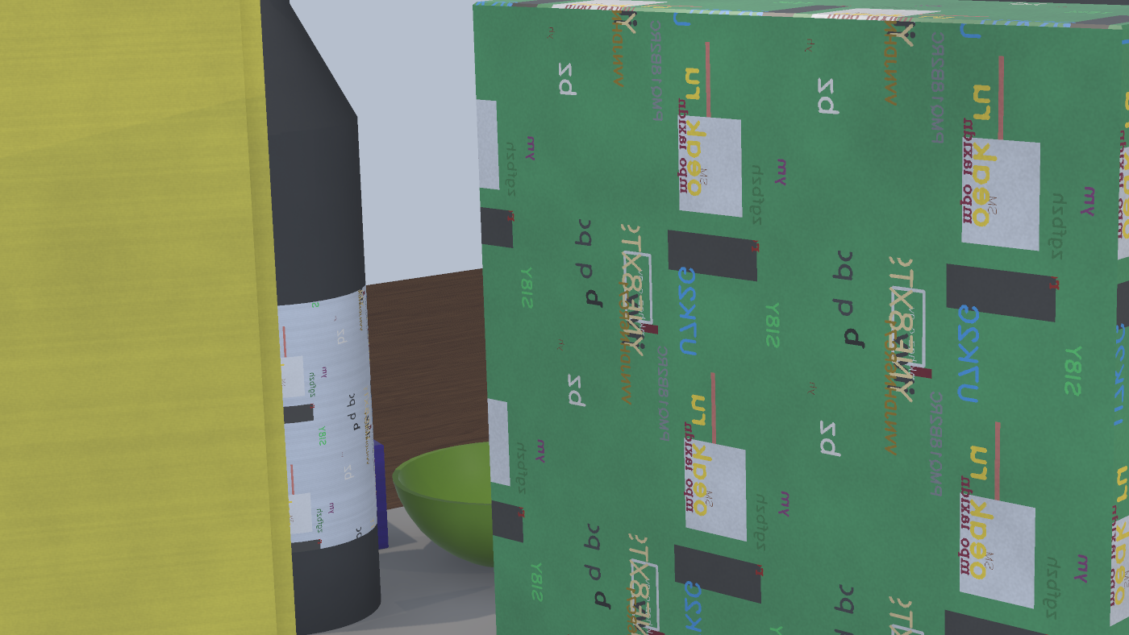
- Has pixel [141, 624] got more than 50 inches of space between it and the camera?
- no
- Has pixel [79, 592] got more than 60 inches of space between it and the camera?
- no
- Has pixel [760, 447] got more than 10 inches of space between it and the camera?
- yes
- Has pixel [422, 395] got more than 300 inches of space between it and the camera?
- no
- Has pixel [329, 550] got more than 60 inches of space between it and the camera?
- no
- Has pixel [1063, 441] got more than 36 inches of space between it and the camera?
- no
